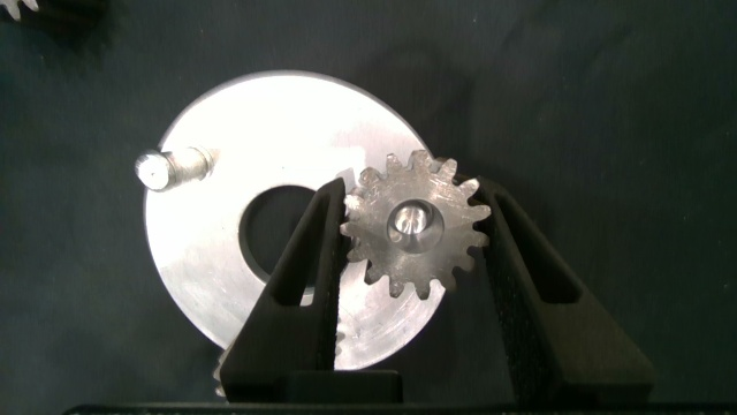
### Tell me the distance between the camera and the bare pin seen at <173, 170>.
approximately 5.3 inches

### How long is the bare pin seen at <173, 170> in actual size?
approximately 1.2 inches

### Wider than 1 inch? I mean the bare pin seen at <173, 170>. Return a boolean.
false

